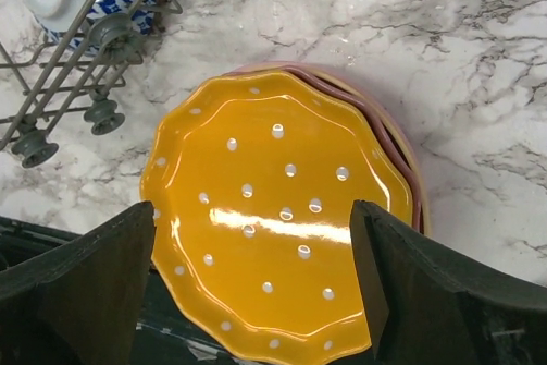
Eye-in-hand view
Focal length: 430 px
Quick sanity check: is the orange plate at <278, 240> closer than 0.08 metres to the end effector tips? Return JSON.
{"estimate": false}
